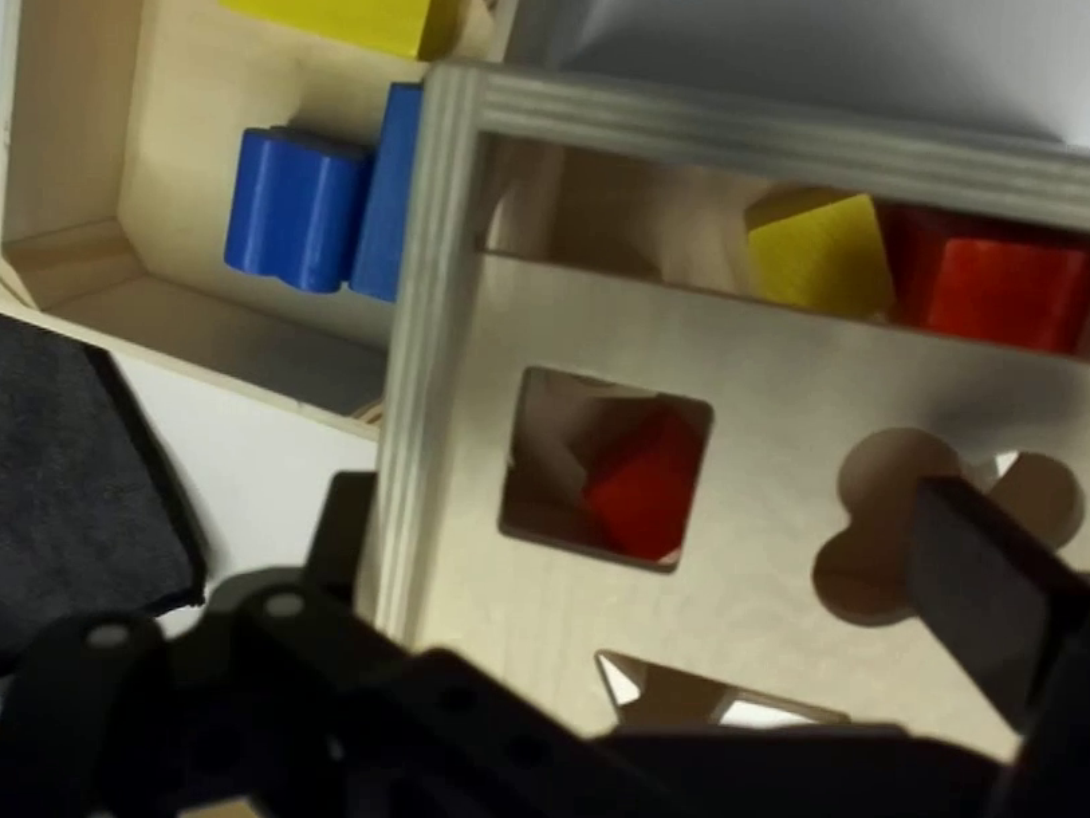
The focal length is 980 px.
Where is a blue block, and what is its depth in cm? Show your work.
Position in the image: (299, 199)
Edge pixels: (279, 278), (311, 134)
Span in pixels = √((311 - 279)² + (278 - 134)²) = 148 px
Actual span ≈ 4.3 cm
Distance = focal length × actual span / span in pixels = 980 × 4.3 / 148 = 28.5 cm
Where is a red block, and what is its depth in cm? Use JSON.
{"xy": [996, 279], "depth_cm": 21.3}
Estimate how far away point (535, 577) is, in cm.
19.7
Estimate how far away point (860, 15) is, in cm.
26.9
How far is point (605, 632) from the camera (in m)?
0.197
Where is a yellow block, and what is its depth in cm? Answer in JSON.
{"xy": [817, 248], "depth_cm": 24.8}
